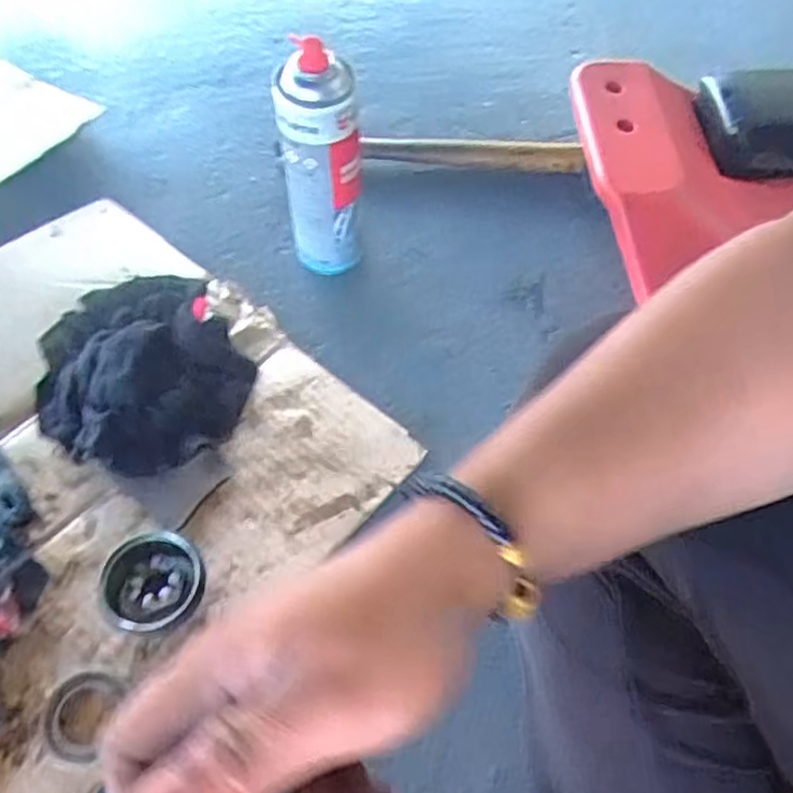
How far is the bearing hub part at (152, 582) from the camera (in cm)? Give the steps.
Edges: (98, 584), (206, 583)
True size: about 7.7 cm
Size in the image = sqrt((206 - 98)^2 + (584 - 583)^2) = 108 px
Focal length: about 730 px
Depth = focal length * true size / size in the image = 730 * 7.7 / 108 = 52.0 cm
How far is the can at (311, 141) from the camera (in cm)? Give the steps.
Edges: (307, 35), (333, 275)
True size: about 20.6 cm
Size in the image = sqrt((333 - 307)^2 + (275 - 35)^2) = 241 px
Depth = focal length * true size / size in the image = 730 * 20.6 / 241 = 62.4 cm
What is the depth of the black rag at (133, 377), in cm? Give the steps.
Edges: (38, 382), (255, 382)
True size: about 18.4 cm
Size in the image = 255 - 38 = 217 px
Depth = focal length * true size / size in the image = 730 * 18.4 / 217 = 61.9 cm
